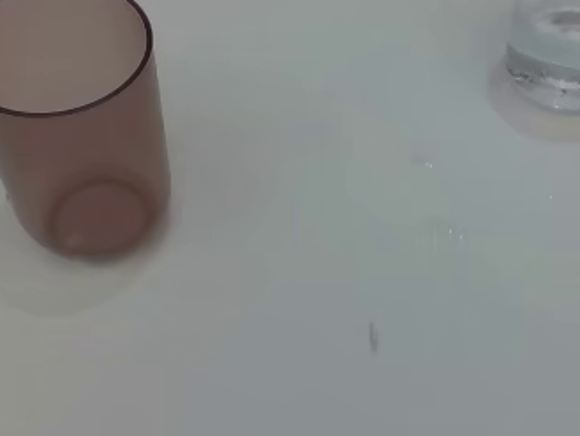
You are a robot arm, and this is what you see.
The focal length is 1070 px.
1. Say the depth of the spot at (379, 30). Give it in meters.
approximately 0.515 meters
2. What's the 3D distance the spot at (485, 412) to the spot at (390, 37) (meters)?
approximately 0.201 meters
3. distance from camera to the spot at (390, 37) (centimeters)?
approximately 51.2 centimeters
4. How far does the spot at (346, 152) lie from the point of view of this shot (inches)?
approximately 18.4 inches
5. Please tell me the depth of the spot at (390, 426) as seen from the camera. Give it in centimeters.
approximately 38.5 centimeters
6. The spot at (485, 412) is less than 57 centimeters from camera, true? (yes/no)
yes
